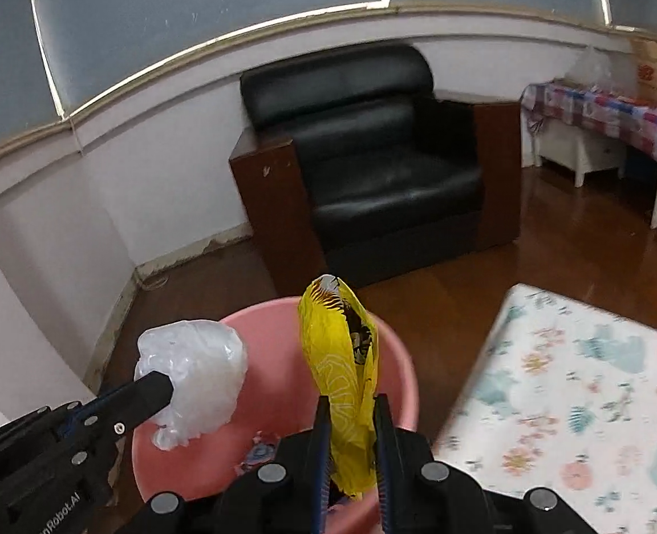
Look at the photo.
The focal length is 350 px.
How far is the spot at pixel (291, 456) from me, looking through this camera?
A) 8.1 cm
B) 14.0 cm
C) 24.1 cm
A
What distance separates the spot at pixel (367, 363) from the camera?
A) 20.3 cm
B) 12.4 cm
B
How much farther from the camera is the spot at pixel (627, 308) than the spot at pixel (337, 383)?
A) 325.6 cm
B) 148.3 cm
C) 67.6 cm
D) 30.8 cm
C
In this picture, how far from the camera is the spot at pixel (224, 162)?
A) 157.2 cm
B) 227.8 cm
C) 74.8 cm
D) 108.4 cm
A
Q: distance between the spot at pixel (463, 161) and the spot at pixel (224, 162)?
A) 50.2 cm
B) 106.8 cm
B
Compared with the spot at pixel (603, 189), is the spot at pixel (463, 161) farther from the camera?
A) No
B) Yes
A
